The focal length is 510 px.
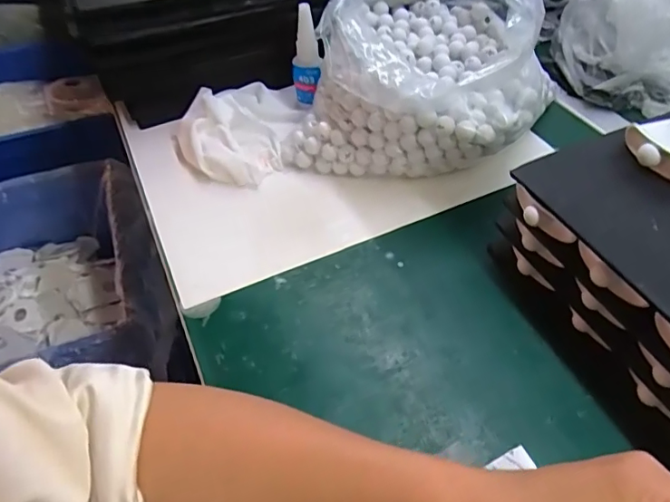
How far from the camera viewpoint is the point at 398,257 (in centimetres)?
42.3

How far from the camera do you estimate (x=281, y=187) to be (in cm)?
49.4

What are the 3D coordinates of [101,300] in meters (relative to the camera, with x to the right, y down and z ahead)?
(-0.389, 0.082, 0.902)

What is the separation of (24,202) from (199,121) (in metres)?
0.592

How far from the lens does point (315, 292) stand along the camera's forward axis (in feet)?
1.319

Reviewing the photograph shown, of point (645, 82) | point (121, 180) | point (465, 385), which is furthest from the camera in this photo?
point (121, 180)

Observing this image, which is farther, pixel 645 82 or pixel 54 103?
pixel 54 103

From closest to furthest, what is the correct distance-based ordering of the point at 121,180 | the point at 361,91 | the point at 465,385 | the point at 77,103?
the point at 465,385
the point at 361,91
the point at 121,180
the point at 77,103

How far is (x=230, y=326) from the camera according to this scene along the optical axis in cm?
38.4

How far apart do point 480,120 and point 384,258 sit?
13.8cm

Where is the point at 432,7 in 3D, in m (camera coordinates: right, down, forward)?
(0.105, -0.262, 0.537)

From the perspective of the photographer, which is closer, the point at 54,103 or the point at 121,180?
the point at 121,180

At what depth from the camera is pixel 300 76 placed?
545 mm

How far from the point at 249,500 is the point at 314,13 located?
1.541 feet

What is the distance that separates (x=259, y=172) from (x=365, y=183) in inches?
3.89

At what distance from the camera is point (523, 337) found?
0.369 m

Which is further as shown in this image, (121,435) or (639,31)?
(639,31)

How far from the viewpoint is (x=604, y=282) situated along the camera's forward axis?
0.309 meters

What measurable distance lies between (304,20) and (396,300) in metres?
0.307

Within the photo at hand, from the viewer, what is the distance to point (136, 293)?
0.773 meters

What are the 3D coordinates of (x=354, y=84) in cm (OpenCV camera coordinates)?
(1.8, -14.5, 44.1)

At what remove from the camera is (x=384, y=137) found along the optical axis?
0.443 m

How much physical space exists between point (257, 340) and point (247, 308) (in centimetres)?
3.1
